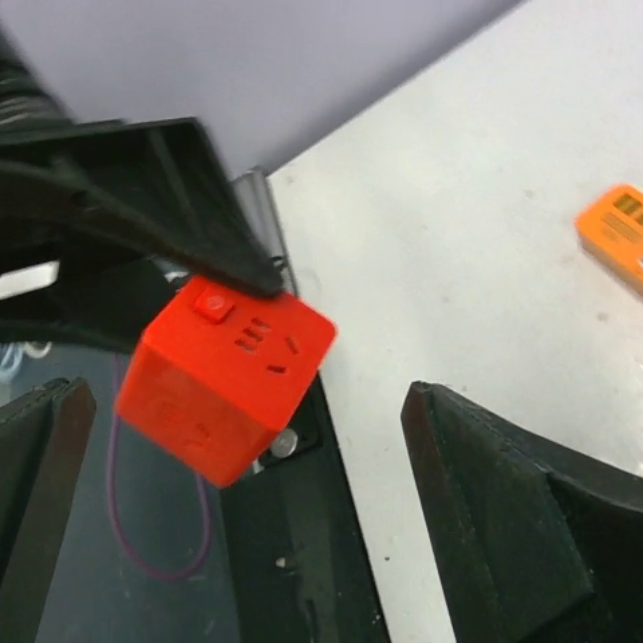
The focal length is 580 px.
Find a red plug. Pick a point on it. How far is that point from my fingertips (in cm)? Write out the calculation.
Where the fingertips would meet: pixel (245, 392), depth ≈ 14.9 cm
Red plug: pixel (227, 358), depth ≈ 20.4 cm
Ahead = object depth - fingertip depth = 20.4 - 14.9 = 5.5 cm
Right of the fingertips ≈ -0.7 cm
Down from the fingertips ≈ -0.5 cm
Total distance = √(ahead² + right² + down²) = √(5.5² + (-0.7)² + (-0.5)²) = 5.6 cm
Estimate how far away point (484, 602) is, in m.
0.10
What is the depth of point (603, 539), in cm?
6.5
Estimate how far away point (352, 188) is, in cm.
65.2
